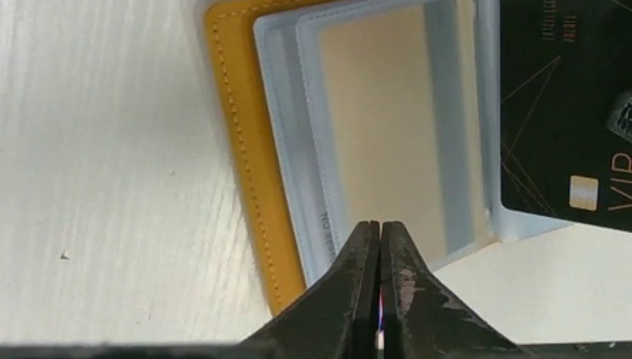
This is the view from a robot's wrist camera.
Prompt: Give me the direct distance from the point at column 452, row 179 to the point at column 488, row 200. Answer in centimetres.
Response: Going straight from the point at column 452, row 179 to the point at column 488, row 200 covers 1.8 cm.

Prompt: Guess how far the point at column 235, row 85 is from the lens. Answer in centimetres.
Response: The point at column 235, row 85 is at a depth of 17.4 cm.

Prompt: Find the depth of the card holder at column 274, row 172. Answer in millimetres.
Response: The card holder at column 274, row 172 has a depth from the camera of 186 mm.

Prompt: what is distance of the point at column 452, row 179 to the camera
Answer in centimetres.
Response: Looking through the camera, the point at column 452, row 179 is about 19.7 cm away.

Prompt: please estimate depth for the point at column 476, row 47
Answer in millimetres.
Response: In camera coordinates, the point at column 476, row 47 has a depth of 189 mm.

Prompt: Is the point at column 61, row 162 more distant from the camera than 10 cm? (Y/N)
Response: Y

